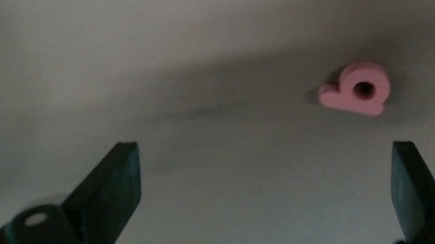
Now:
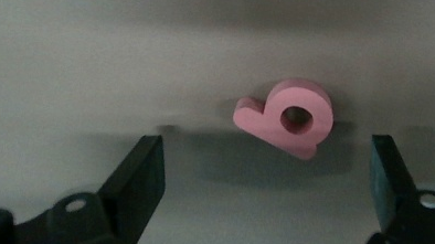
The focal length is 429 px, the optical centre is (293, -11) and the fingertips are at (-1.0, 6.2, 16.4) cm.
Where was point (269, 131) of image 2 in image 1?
[347, 103]
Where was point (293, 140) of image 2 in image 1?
[365, 105]
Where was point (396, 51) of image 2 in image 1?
[422, 23]
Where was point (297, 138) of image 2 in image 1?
[367, 102]
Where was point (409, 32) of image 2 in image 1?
[427, 9]
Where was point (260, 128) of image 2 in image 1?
[340, 103]
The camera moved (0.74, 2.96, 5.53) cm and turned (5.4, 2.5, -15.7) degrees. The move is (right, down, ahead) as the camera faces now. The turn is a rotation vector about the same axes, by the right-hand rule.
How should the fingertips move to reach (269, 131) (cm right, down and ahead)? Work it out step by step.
In image 1: (347, 103)
Lens distortion: small
Corrected for the turn = (347, 103) rotated by (-5.4, -2.5, 15.7) degrees = (290, 155)
Shift in y = 155 - 131 = 24 px
Pixels from centre = 155 - (-11) = 166 px
Depth = (focal length × move down - pixels from centre × move ahead) / shift = (429 × 2.96 - 166 × 5.53) / 24 = (1269.84 - 917.98) / 24 = 351.86 / 24 = 14.7 cm
Right of the camera = (x - centre x) × depth / focal length = (269 - 293) × 14.7 / 429 = -0.8 cm
Down from the camera = (y - centre y) × depth / focal length = (131 - (-11)) × 14.7 / 429 = 4.9 cm
From the fingertips = (right, down, depth) - fingertips = (-0.8, 4.9, 14.7) - (-1.0, 6.2, 16.4) = (0.2, -1.3, -1.7) cm
Between the fingers? maybe
